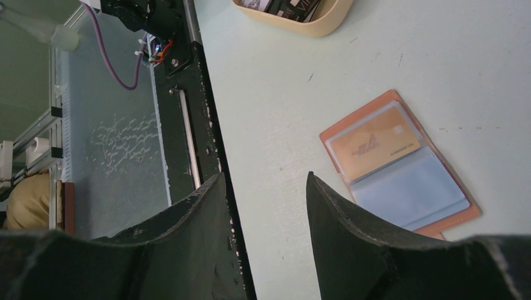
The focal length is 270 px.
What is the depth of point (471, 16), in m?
0.288
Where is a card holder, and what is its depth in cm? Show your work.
Pixel: (402, 182)
Endpoints: (353, 112), (437, 233)
Apparent size = sqrt((437 - 353)^2 + (233 - 112)^2) = 147 px
True size: about 16.0 cm
Depth = focal length * true size / apparent size = 270 * 16.0 / 147 = 29.4 cm
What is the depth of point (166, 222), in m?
0.083
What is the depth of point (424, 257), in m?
0.043
